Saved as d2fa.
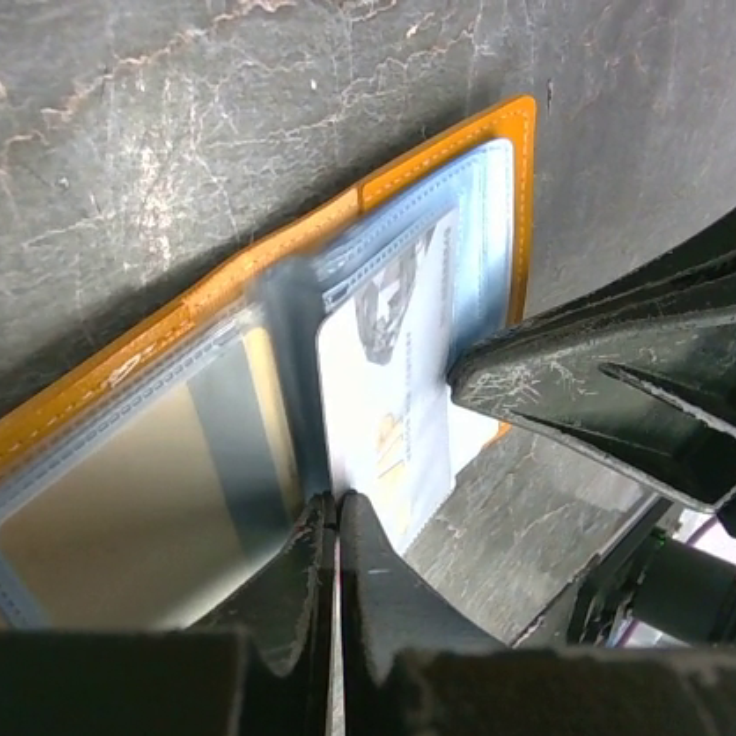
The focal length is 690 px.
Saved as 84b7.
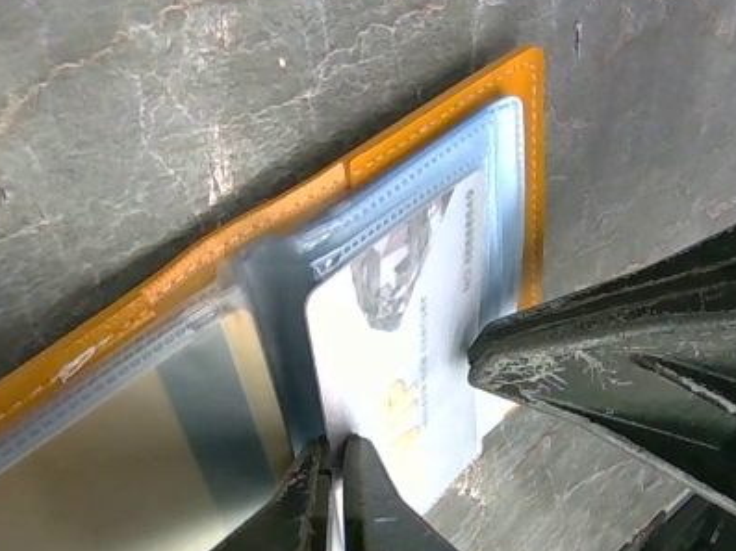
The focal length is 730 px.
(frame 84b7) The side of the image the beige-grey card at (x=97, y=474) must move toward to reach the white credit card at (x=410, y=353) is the right.
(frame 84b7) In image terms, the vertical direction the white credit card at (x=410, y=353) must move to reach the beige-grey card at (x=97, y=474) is down.
